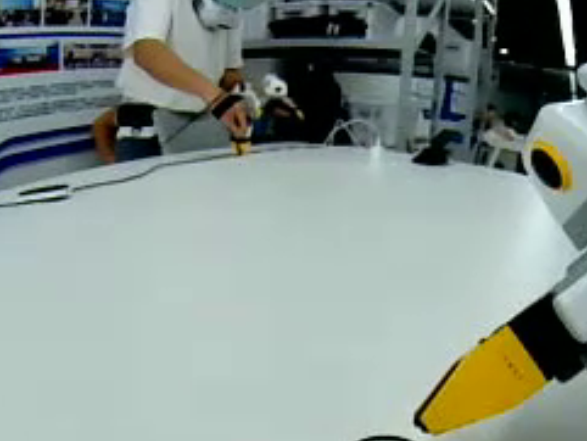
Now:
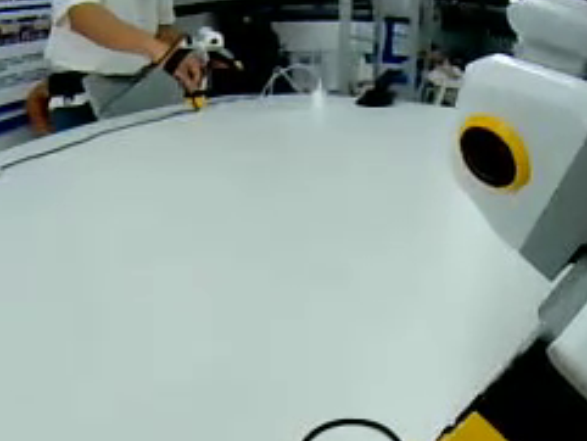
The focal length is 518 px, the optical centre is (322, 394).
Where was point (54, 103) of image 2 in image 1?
[122, 132]
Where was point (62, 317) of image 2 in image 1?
[140, 330]
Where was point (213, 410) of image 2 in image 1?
[274, 417]
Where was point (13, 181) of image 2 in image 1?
[86, 202]
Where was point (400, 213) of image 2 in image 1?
[446, 268]
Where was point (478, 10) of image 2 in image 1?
[535, 72]
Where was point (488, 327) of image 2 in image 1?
hidden
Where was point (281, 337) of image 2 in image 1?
[335, 365]
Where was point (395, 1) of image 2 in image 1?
[455, 59]
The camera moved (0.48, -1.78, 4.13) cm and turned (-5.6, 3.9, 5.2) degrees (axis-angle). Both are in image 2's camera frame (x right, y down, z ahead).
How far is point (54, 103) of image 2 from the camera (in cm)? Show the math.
Match in image 1: (122, 132)
Lens distortion: too large to triangulate
Depth by eye ≈ 123.0 cm
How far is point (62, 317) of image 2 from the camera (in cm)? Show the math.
Match in image 1: (140, 330)
Lens distortion: too large to triangulate
Depth by eye ≈ 29.0 cm
